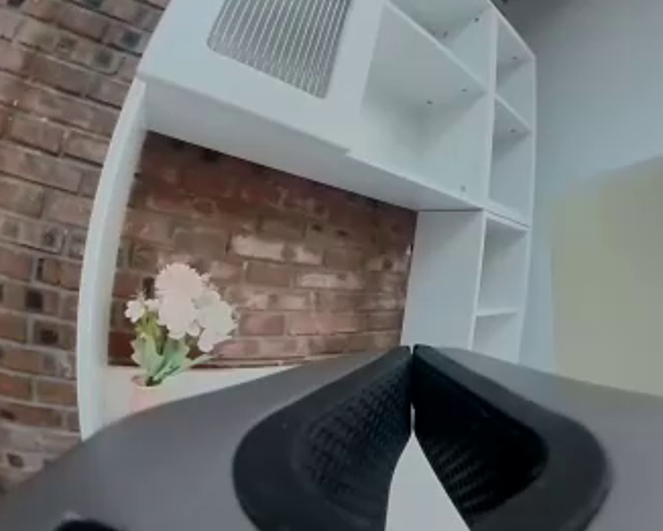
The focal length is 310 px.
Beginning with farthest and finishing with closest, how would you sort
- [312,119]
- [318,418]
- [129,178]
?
[129,178] > [312,119] > [318,418]

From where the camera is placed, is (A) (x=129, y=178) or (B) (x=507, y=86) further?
(B) (x=507, y=86)

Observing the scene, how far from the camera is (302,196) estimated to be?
750 mm

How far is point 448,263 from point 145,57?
0.720 metres

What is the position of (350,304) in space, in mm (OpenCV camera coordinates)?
(52, 108, 873)

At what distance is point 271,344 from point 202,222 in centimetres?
32.4

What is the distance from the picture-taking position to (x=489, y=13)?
24.09 inches

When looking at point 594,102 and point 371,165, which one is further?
point 594,102

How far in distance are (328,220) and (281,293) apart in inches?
8.49

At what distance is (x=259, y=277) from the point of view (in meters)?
0.730

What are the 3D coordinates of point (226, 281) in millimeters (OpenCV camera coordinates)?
(-228, 39, 693)

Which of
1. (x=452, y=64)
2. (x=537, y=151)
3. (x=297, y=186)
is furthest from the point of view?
(x=537, y=151)

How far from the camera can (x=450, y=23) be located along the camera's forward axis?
27.90 inches

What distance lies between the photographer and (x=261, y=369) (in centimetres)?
68.6

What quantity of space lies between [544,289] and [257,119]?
1183 mm

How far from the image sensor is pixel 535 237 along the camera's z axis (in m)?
1.070

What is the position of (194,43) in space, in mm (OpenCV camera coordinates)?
(-177, -248, 302)

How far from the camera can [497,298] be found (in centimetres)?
88.0

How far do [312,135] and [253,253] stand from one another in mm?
377

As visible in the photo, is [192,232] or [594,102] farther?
[594,102]

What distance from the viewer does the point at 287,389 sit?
91 millimetres

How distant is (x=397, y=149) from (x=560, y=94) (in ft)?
2.880

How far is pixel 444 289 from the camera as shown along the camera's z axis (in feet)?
2.457
